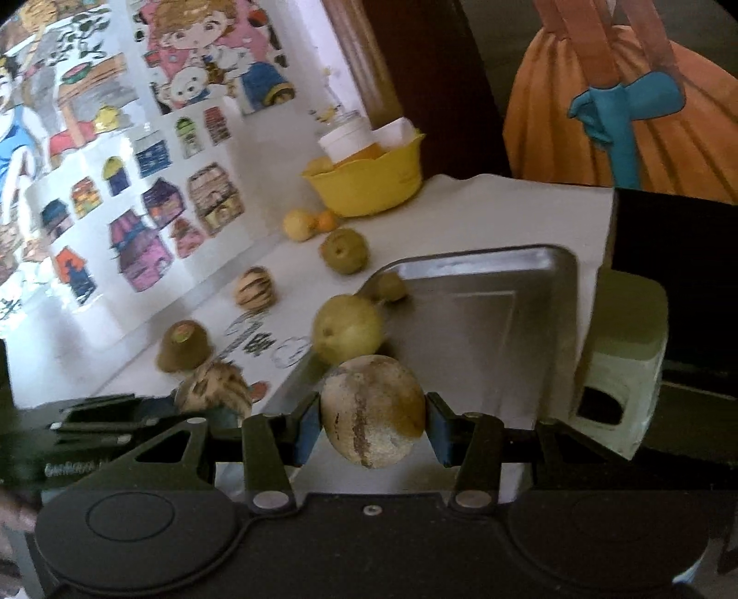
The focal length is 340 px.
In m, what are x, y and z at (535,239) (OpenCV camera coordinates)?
(0.173, -0.083, 0.333)

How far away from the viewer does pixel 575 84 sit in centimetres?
46.3

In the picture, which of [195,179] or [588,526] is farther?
[195,179]

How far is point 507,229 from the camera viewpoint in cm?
36.8

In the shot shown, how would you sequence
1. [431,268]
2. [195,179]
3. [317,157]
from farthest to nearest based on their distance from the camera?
[317,157]
[195,179]
[431,268]

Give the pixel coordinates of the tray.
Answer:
(498,323)

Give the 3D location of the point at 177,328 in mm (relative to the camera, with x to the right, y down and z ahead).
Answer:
(-213, 12, 334)

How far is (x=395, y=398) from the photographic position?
0.404 ft

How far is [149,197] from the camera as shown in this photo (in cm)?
38.6

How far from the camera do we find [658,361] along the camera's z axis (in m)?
0.473

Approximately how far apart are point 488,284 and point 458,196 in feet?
0.859

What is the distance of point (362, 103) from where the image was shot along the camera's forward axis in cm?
56.2

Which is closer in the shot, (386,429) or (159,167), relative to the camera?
(386,429)

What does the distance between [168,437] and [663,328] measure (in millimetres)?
709

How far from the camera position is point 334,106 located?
20.65 inches

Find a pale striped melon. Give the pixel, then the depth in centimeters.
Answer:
(373, 410), 12.0 centimeters

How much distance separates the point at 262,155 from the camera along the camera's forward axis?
51.3 centimetres

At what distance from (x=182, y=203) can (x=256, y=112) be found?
0.204m

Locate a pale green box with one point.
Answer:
[623,387]

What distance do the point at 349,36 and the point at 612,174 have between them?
1.884ft
